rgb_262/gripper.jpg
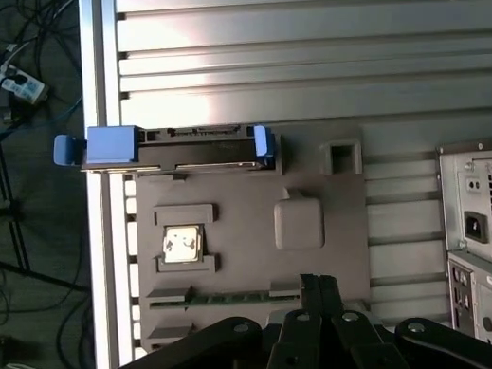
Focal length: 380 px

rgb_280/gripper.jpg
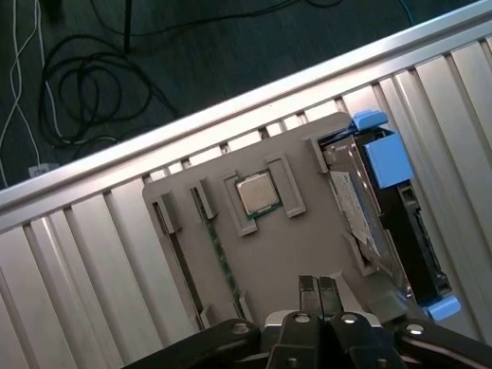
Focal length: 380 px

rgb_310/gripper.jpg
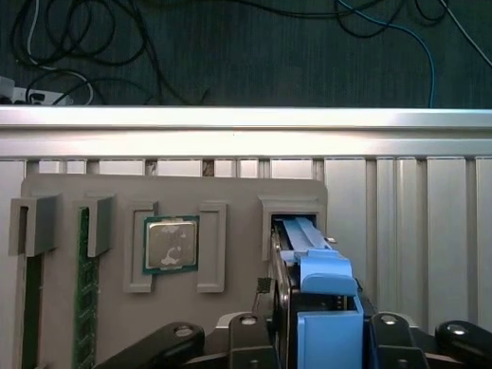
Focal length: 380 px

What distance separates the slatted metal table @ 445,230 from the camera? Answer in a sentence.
From the lens, the slatted metal table @ 445,230 is about 28.7 centimeters away.
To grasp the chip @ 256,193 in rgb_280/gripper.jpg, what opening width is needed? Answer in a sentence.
The chip @ 256,193 in rgb_280/gripper.jpg has a width of 3.3 centimeters.
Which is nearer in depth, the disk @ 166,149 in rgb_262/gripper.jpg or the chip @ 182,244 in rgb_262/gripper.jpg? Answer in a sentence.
Of the disk @ 166,149 in rgb_262/gripper.jpg and the chip @ 182,244 in rgb_262/gripper.jpg, the lower depth value goes to the disk.
